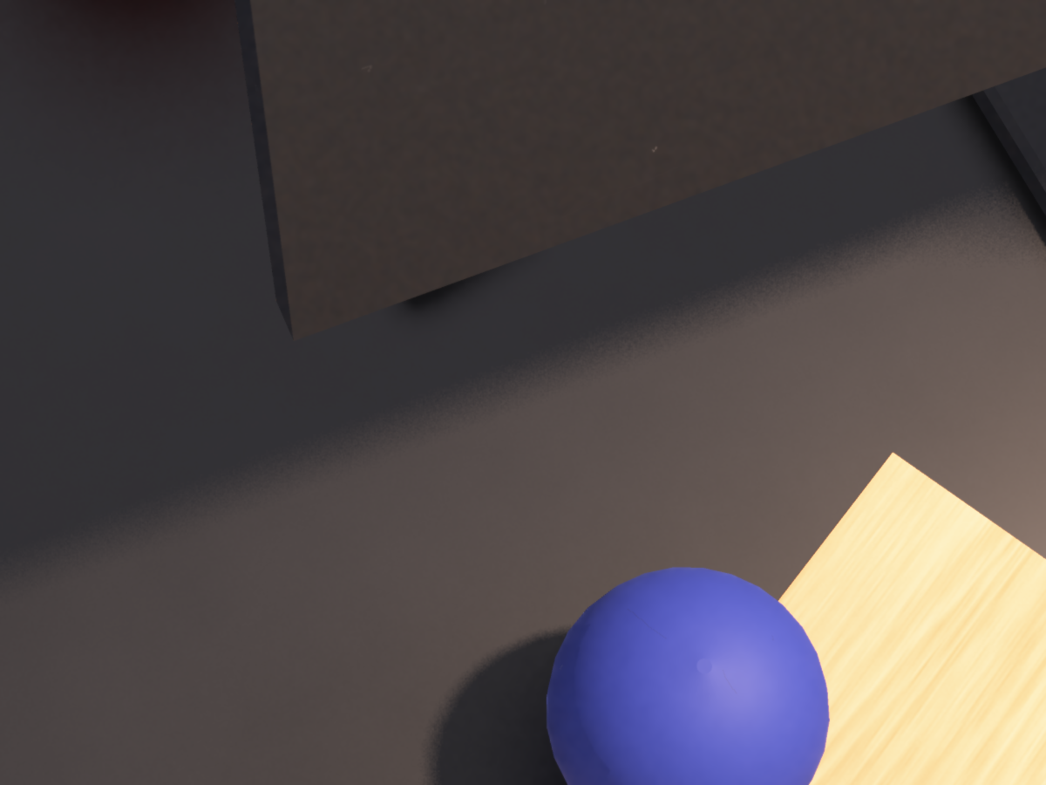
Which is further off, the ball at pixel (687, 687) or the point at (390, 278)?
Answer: ball at pixel (687, 687)
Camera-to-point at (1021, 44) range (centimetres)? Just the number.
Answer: 35.9
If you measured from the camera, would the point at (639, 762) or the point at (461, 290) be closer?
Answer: point at (639, 762)
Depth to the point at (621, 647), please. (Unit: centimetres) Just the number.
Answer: 40.1
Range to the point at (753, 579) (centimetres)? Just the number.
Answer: 46.3
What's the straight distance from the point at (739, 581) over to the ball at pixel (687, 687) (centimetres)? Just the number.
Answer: 3.1
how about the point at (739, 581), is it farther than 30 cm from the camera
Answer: yes
